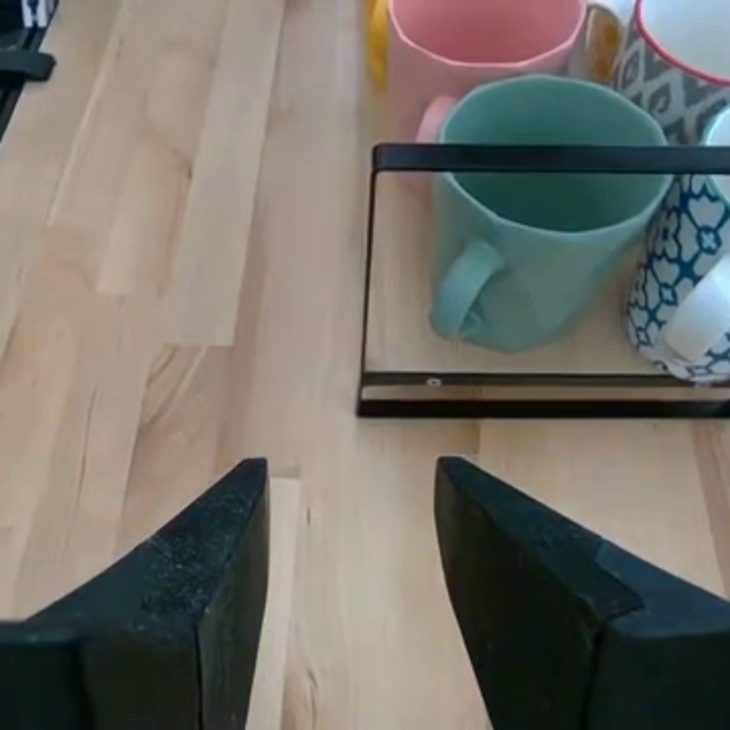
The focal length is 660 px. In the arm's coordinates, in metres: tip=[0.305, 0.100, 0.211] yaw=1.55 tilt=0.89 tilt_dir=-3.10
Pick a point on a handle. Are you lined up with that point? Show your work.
Handle: at (728, 290)
Spot straight below the gripper: (351, 655)
Gap right in the picture ≈ 0.133 m
Gap up in the picture ≈ 0.099 m
Picture right, in the arm's axes = (cos(yaw), sin(yaw)) = (cos(1.55), sin(1.55)) = (0.021, 1.000)
Picture up, in the arm's axes = (-sin(yaw), cos(yaw)) = (-1.000, 0.021)
Move = gap right × picture right + gap up × picture up = 0.133 × (0.021, 1.000) + 0.099 × (-1.000, 0.021) = (-0.096, 0.135) m
Target = tip + move = (0.305, 0.100) + (-0.096, 0.135) = (0.209, 0.235) m
Distance to move = √((-0.096)² + 0.135²) = 0.166 m
Lined up (within 0.02 m)? 0.166 ≥ 0.02, so no
